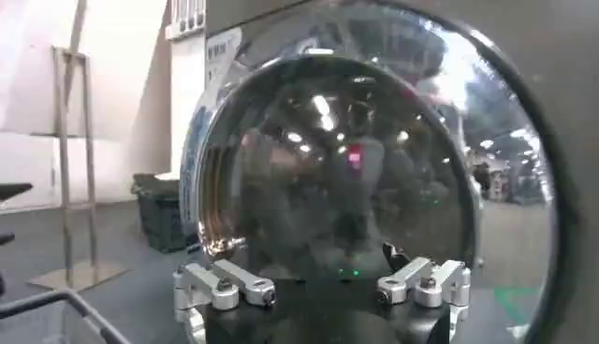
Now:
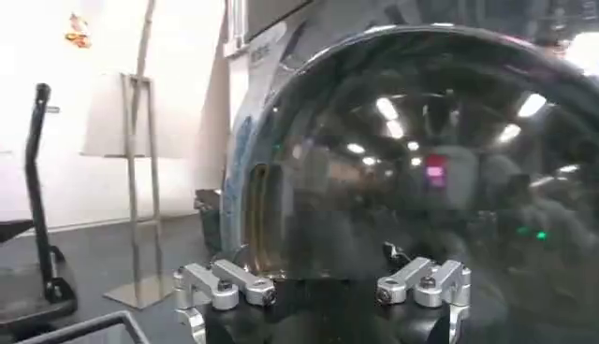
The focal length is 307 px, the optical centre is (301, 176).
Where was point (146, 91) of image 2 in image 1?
[81, 67]
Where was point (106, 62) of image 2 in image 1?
[33, 32]
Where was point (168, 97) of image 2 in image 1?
[107, 76]
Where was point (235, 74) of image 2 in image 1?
[177, 57]
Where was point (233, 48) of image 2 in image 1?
[176, 31]
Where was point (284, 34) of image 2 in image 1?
[240, 39]
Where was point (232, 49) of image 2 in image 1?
[175, 32]
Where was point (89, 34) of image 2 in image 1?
out of view
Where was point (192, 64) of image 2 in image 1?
[133, 43]
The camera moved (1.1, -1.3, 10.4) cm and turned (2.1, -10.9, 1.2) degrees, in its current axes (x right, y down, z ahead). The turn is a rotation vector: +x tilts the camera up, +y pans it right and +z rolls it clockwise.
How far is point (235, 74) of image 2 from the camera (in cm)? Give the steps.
Same point in image 1: (177, 57)
Lens distortion: small
Without the rotation = (177, 57) rotated by (-2.1, 10.9, -1.2) degrees = (240, 78)
Disparity in x = 240 - 235 = 5 px, too small to triangulate
Depth ≈ 195.2 cm
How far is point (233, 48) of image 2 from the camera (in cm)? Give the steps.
Same point in image 1: (176, 31)
Lens distortion: small
Without the rotation = (176, 31) rotated by (-2.1, 10.9, -1.2) degrees = (239, 54)
Disparity in x = 239 - 233 = 6 px, too small to triangulate
Depth ≈ 184.3 cm
